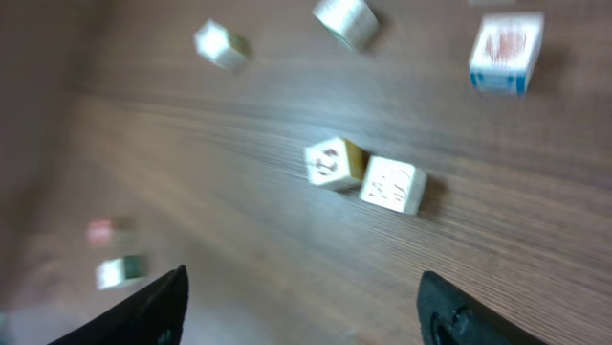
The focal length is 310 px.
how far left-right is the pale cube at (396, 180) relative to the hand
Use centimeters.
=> Right: 5.9cm.
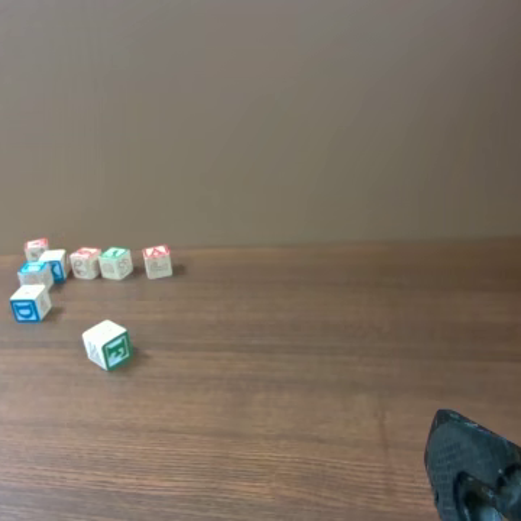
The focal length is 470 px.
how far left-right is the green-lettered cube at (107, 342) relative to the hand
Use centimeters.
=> Left: 8.4cm.
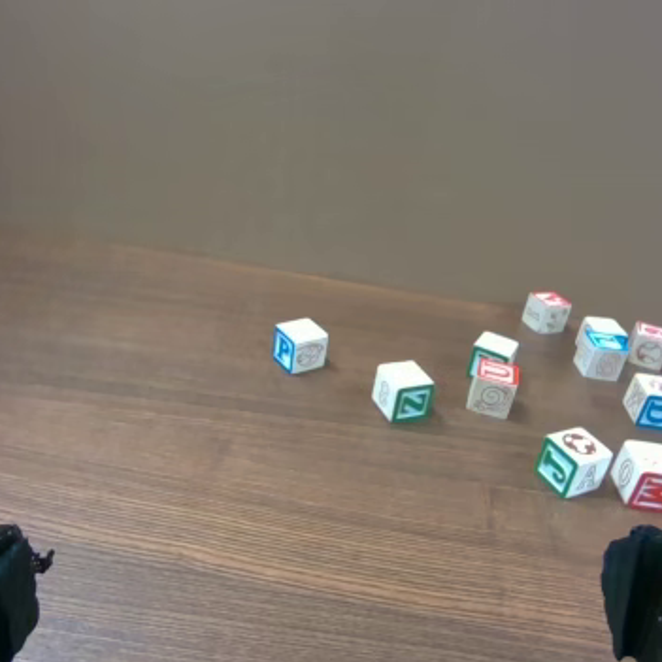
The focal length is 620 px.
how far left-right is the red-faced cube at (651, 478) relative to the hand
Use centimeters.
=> Right: 19.6cm.
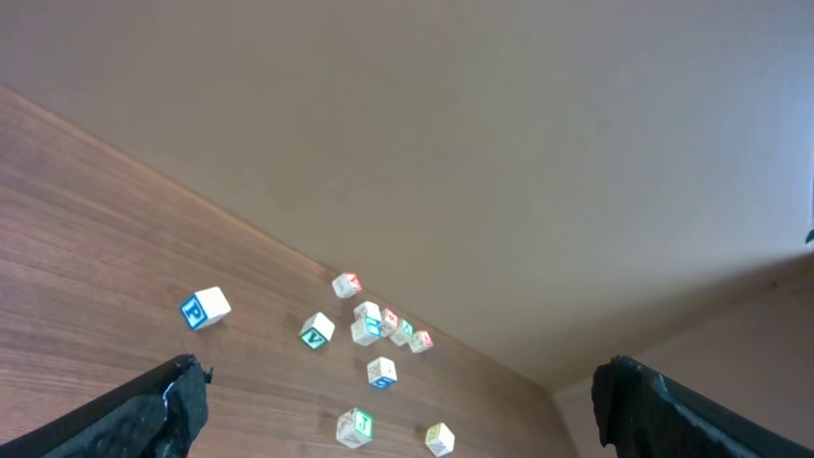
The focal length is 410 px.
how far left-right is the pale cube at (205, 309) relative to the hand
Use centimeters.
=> Left: 19.9cm.
